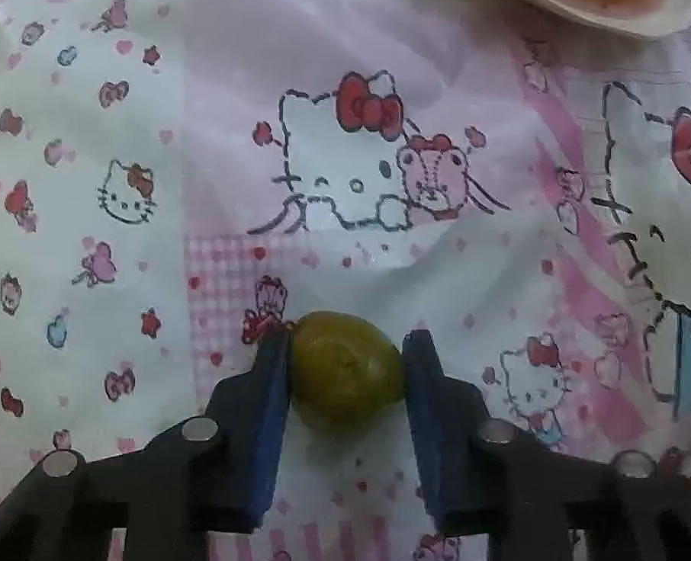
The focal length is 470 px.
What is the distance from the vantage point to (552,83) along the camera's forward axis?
159mm

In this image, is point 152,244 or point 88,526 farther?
point 152,244

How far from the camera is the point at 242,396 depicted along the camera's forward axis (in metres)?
0.093

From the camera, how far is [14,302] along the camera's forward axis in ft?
0.357

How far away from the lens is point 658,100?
167 millimetres

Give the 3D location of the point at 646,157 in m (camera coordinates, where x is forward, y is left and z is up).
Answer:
(0.164, -0.127, 0.048)

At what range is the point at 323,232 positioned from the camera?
13.4cm

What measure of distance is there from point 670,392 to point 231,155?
0.559 feet

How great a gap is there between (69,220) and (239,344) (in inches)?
2.33

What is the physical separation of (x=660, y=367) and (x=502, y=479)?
112mm

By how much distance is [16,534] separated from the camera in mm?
53

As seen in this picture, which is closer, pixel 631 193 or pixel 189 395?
pixel 189 395

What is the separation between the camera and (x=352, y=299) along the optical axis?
0.133 metres

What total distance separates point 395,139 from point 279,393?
8.8 centimetres

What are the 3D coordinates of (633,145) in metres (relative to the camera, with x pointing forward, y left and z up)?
(0.164, -0.121, 0.053)

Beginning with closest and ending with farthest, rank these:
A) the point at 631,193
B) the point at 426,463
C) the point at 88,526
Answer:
the point at 88,526, the point at 426,463, the point at 631,193

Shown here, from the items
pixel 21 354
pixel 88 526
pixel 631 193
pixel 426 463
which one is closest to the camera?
pixel 88 526

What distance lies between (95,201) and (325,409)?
83mm

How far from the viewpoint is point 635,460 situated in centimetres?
6.8

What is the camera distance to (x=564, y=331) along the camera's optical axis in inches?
5.59

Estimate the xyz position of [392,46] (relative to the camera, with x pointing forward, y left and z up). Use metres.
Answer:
(0.146, -0.016, 0.080)

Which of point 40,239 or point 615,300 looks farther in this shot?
point 615,300

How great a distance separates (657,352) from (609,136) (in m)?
0.088
